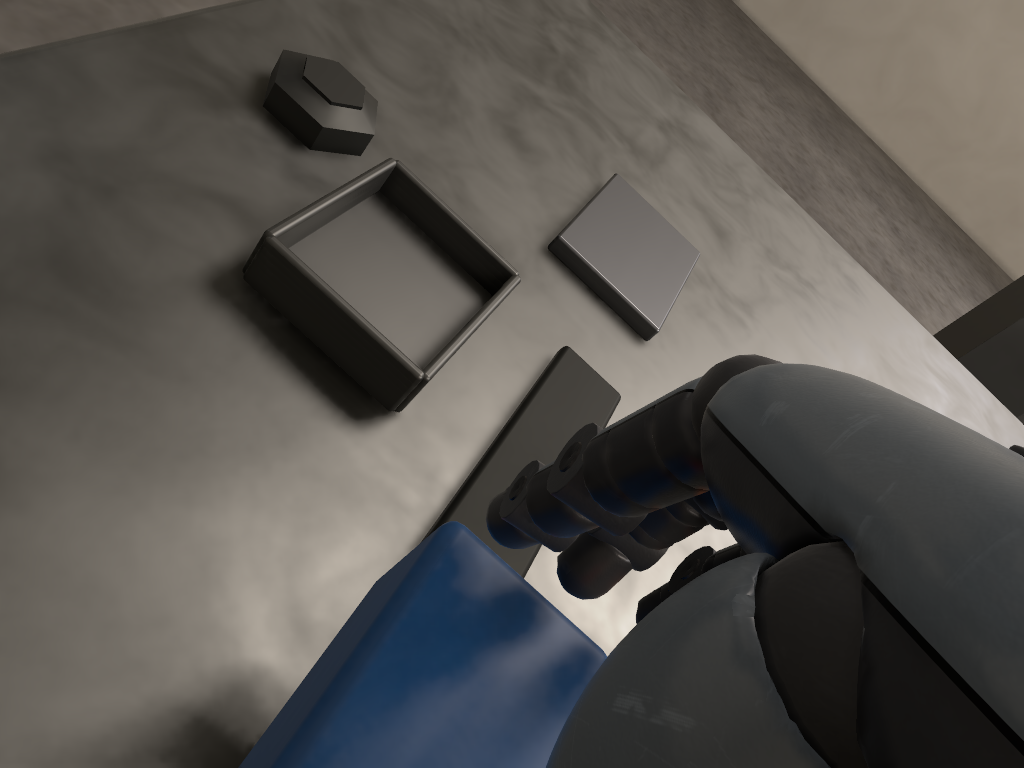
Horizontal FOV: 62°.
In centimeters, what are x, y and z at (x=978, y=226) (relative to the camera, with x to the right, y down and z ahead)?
(268.7, -90.7, 492.1)

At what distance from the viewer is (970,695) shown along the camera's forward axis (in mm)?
62

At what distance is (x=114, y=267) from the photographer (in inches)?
12.06

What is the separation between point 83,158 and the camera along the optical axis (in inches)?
12.85

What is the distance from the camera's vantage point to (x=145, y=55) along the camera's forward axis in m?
0.380

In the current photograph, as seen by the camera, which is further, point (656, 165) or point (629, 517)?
point (656, 165)

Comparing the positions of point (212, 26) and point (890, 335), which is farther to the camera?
point (890, 335)

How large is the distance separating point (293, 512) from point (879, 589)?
0.798ft

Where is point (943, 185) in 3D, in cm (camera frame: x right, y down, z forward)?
(246.6, -113.4, 488.3)

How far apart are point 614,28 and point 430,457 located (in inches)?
22.48

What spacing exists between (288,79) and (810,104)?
4.649 m

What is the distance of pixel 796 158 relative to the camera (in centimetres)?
381.3

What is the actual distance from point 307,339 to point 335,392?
2.6cm

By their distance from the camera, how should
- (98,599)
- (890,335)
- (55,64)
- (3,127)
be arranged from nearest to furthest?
1. (98,599)
2. (3,127)
3. (55,64)
4. (890,335)

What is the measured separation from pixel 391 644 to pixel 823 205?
12.498 ft

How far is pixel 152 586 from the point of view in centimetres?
25.0

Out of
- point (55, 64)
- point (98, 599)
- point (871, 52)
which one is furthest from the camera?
point (871, 52)

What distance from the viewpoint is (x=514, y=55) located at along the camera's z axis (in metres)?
0.613

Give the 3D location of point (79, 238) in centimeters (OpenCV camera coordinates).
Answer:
(-15.4, -5.2, 30.5)

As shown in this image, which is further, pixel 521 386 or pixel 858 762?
pixel 521 386

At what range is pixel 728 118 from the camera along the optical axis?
356.3 cm

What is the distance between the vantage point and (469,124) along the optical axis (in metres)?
0.518

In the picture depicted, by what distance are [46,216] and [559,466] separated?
0.745ft
